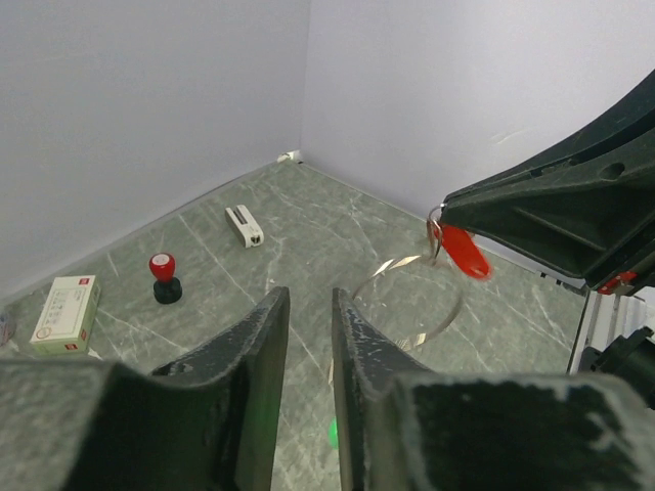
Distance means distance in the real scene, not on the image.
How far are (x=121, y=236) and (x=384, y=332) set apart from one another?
1.602 ft

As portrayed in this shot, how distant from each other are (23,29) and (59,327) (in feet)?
1.197

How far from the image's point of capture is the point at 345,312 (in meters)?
0.113

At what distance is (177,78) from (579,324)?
0.789 metres

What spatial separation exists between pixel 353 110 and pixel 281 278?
43.2cm

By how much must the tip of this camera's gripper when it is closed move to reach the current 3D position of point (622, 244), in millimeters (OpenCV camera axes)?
(140, -20, 39)

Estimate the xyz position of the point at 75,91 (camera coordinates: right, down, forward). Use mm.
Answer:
(-346, -216, 546)

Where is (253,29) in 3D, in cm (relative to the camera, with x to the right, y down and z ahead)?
(-13.5, -40.5, 73.4)

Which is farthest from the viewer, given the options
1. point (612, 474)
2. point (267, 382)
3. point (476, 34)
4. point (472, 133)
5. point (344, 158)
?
point (344, 158)

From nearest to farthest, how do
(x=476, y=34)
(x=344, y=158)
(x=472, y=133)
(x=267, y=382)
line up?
(x=267, y=382), (x=476, y=34), (x=472, y=133), (x=344, y=158)

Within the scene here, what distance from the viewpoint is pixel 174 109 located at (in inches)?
27.09

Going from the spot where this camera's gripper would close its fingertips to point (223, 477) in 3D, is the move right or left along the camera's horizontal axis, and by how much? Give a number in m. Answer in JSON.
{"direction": "left", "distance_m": 0.019}

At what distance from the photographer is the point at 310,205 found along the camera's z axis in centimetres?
84.4

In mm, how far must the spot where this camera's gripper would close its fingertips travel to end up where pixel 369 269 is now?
570

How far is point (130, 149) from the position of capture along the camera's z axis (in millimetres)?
658

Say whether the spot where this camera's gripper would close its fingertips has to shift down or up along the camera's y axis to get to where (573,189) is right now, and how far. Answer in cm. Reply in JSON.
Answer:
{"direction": "up", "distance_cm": 4.5}

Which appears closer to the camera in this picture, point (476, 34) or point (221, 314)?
point (221, 314)

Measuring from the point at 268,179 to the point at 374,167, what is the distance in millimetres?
242

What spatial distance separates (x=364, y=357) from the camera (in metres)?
0.083

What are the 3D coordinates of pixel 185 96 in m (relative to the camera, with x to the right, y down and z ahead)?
(-0.244, -0.264, 0.692)

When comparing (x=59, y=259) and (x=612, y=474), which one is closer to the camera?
(x=612, y=474)

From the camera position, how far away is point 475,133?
2.464 ft

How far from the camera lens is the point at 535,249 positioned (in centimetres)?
21.4

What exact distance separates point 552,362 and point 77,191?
774mm

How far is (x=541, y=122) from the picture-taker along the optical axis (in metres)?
0.677

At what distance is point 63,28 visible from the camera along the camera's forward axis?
50.1cm

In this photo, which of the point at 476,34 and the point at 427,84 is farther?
the point at 427,84
